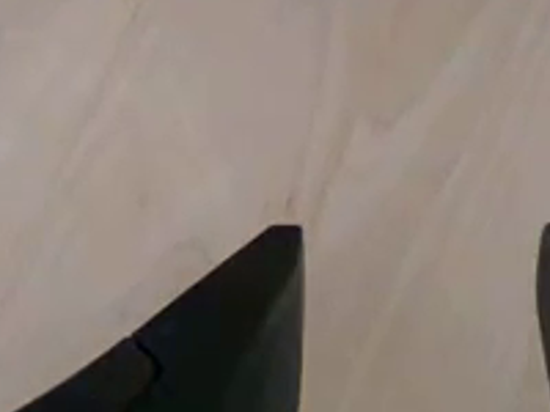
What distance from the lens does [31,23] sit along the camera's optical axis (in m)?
0.171

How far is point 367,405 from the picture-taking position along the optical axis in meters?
0.171

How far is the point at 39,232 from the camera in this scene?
16.9cm

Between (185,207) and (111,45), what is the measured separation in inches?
1.36

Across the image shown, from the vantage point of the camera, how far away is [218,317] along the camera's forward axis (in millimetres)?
79

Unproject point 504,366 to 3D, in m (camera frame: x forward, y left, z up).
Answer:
(0.173, -0.044, -0.031)

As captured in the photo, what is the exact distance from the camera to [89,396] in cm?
6.6

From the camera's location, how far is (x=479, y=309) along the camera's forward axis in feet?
0.568

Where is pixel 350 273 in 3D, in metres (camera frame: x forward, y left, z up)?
(0.172, -0.015, -0.013)

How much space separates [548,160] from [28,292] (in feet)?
0.338

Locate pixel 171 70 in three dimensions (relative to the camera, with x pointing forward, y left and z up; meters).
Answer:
(0.172, 0.020, 0.027)

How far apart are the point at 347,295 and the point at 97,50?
0.067 m

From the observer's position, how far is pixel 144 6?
0.173 m

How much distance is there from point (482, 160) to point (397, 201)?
0.76 inches

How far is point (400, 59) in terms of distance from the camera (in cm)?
17.6

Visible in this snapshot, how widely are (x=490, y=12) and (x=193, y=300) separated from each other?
0.387ft

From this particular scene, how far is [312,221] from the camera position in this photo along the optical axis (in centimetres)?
17.2

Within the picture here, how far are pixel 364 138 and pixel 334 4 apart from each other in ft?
0.091
